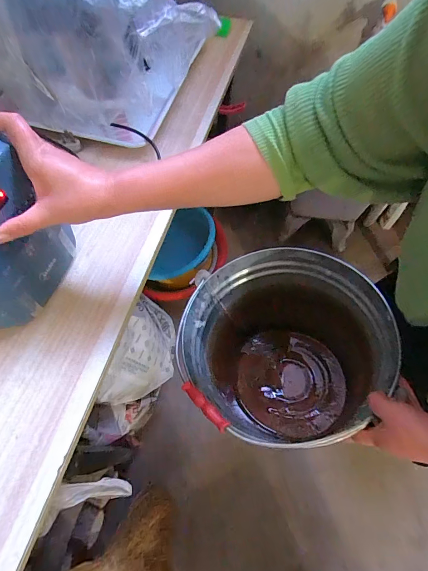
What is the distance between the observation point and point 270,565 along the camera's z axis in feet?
2.933

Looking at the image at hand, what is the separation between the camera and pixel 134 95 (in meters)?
0.483

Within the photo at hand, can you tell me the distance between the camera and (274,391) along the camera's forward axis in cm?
72.0

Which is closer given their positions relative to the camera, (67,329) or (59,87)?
(67,329)

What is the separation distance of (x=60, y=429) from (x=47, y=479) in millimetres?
47

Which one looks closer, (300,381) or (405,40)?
(405,40)

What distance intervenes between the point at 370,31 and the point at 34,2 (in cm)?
96.2

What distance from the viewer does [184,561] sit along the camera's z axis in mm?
862

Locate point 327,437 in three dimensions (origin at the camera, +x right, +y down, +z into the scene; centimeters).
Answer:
(13.9, 18.7, 43.0)

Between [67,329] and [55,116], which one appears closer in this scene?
[67,329]

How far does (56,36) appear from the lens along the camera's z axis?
39.9 cm

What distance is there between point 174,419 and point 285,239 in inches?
30.81

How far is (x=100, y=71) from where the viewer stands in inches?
17.27

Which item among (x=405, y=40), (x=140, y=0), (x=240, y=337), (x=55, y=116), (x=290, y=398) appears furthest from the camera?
(x=240, y=337)

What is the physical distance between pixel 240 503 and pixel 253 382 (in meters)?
0.465

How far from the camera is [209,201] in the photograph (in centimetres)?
33.8

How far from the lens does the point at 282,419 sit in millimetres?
690

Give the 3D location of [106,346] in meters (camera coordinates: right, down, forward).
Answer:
(-0.140, 0.075, 0.405)

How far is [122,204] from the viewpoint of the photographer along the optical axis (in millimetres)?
319

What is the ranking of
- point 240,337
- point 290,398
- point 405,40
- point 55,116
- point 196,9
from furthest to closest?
1. point 240,337
2. point 290,398
3. point 55,116
4. point 196,9
5. point 405,40

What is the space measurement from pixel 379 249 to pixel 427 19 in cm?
116.5

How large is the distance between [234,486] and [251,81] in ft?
4.126

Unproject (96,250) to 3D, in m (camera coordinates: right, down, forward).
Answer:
(-0.180, -0.057, 0.461)
